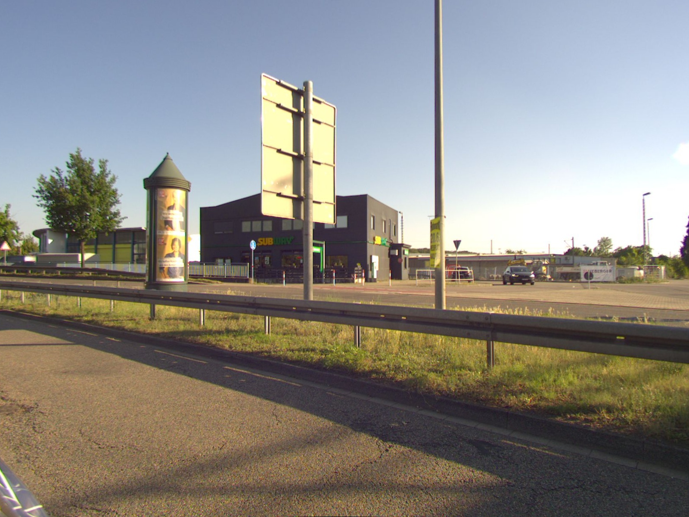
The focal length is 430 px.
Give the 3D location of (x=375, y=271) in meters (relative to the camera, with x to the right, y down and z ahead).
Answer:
(2.63, 1.08, 36.66)

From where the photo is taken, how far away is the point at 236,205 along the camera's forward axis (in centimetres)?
4178

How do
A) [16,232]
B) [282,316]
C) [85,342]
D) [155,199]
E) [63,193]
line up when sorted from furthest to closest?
1. [16,232]
2. [63,193]
3. [155,199]
4. [85,342]
5. [282,316]

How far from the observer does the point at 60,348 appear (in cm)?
757

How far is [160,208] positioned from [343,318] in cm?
1226

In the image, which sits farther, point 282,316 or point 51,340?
point 51,340

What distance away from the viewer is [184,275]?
1640cm

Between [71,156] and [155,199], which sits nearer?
[155,199]

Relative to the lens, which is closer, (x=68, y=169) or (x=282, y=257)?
(x=68, y=169)

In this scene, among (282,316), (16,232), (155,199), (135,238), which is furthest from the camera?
(135,238)

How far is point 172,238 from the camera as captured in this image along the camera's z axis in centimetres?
1599

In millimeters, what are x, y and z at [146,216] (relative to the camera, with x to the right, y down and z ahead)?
(-7456, -1539, 16090)

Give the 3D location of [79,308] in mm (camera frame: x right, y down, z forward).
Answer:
(-7658, 1400, 12300)

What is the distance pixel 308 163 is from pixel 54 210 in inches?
1258

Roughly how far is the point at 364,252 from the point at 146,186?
22806mm

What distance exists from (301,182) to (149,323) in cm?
469

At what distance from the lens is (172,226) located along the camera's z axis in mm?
16014

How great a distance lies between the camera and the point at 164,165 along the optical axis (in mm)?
16319

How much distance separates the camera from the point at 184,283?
53.7 ft

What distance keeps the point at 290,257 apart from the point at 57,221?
20722 millimetres

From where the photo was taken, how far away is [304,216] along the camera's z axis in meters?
10.2

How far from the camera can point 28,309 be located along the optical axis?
12774 mm

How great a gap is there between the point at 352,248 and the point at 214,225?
14974mm
